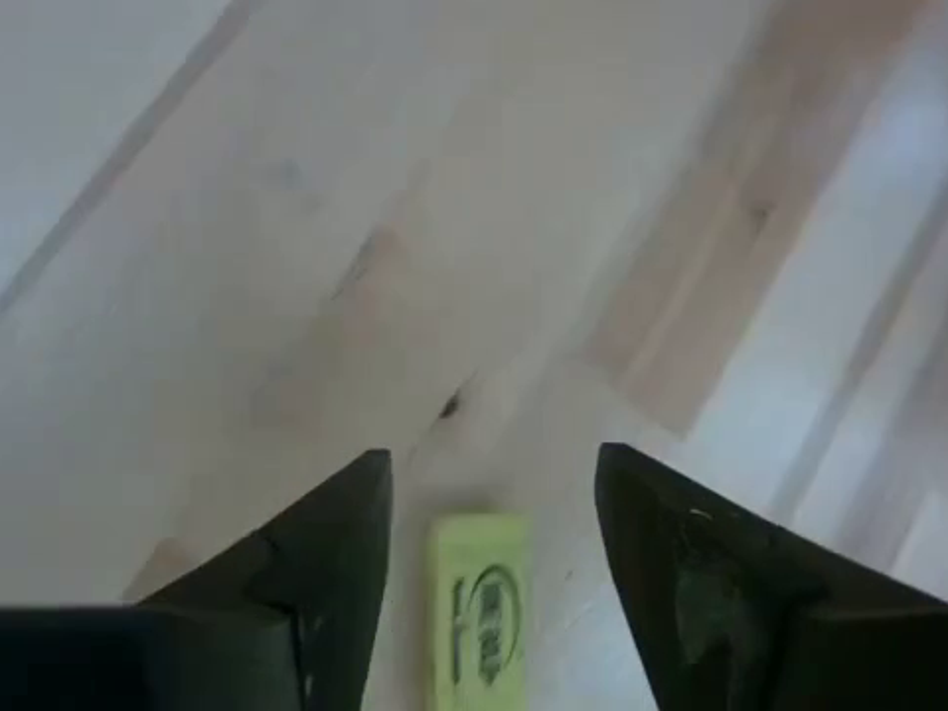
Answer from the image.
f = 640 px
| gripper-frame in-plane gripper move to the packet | left 0.1 inches; down 1.8 inches |
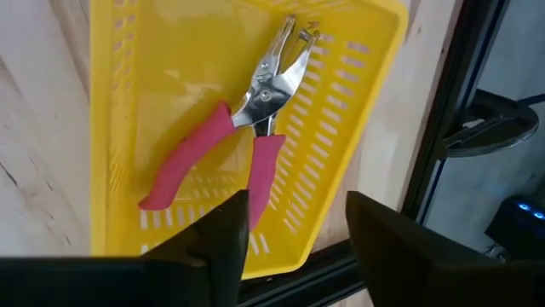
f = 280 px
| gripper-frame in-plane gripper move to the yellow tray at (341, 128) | right 1.0 inches; up 0.7 inches |
